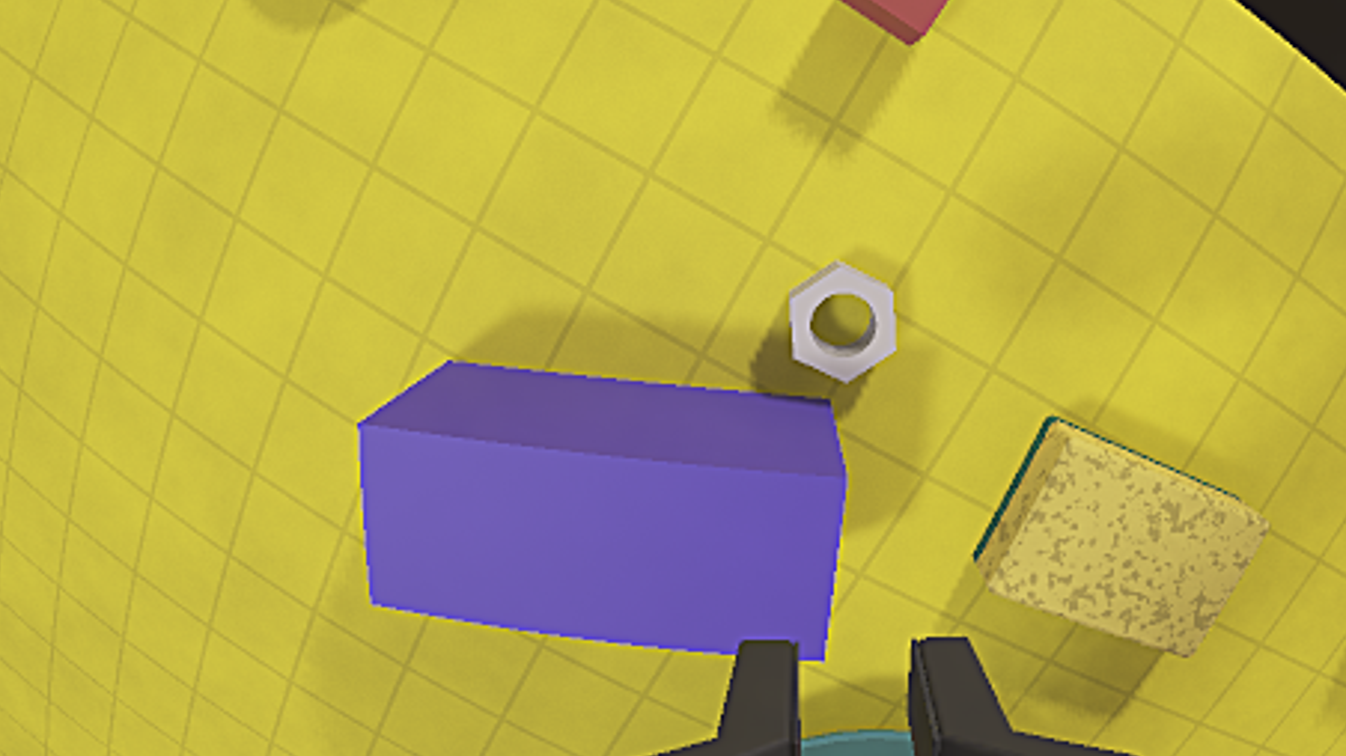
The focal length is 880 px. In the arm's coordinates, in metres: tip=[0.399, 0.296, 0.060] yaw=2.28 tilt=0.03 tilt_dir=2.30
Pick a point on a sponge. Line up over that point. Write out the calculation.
Sponge: pixel (1118, 540)
Where the gripper would land: (826, 501)
Offset right in the picture ≈ 0.102 m
Offset up in the picture ≈ -0.038 m
Picture right, in the arm's axes = (cos(yaw), sin(yaw)) = (cos(2.28), sin(2.28)) = (-0.651, 0.759)
Picture up, in the arm's axes = (-sin(yaw), cos(yaw)) = (-0.759, -0.651)
Move = offset right × picture right + offset up × picture up = 0.102 × (-0.651, 0.759) + (-0.038) × (-0.759, -0.651) = (-0.038, 0.102) m
Goal = tip + move = (0.399, 0.296) + (-0.038, 0.102) = (0.361, 0.398) m
Length of the move = √((-0.038)² + 0.102²) = 0.109 m
Lined up to begin with (within 0.02 m)? 0.109 ≥ 0.02, so no
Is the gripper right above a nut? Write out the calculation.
Nut: pixel (856, 349)
Where the gripper would land: (826, 501)
Offset right in the picture ≈ 0.013 m
Offset up in the picture ≈ 0.026 m
Picture right, in the arm's axes = (cos(yaw), sin(yaw)) = (cos(2.28), sin(2.28)) = (-0.651, 0.759)
Picture up, in the arm's axes = (-sin(yaw), cos(yaw)) = (-0.759, -0.651)
Move = offset right × picture right + offset up × picture up = 0.013 × (-0.651, 0.759) + 0.026 × (-0.759, -0.651) = (-0.028, -0.007) m
Goal = tip + move = (0.399, 0.296) + (-0.028, -0.007) = (0.371, 0.289) m
Length of the move = √((-0.028)² + (-0.007)²) = 0.029 m
Lined up (within 0.02 m)? 0.029 ≥ 0.02, so no
